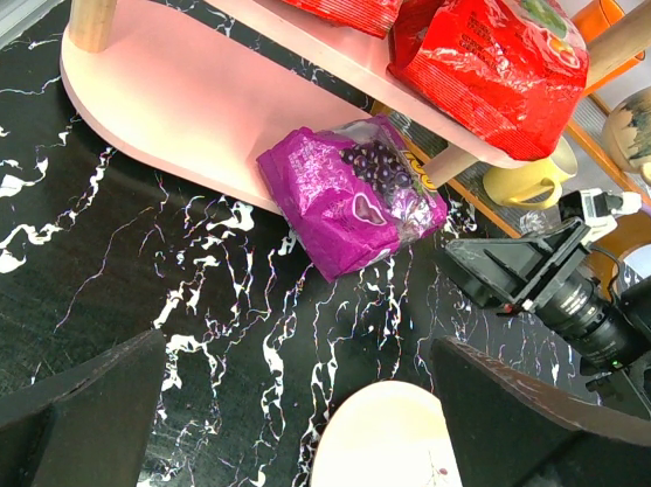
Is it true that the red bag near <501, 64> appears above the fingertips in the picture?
Yes.
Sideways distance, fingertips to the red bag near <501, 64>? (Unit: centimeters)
11.6 centimeters to the right to line up with the red bag near <501, 64>.
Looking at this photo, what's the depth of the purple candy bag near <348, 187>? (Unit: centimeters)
The camera is 38.9 centimeters from the purple candy bag near <348, 187>.
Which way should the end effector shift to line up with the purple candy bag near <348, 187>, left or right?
For the purple candy bag near <348, 187>, it's right.
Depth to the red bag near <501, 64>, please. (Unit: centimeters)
The depth is 26.9 centimeters.
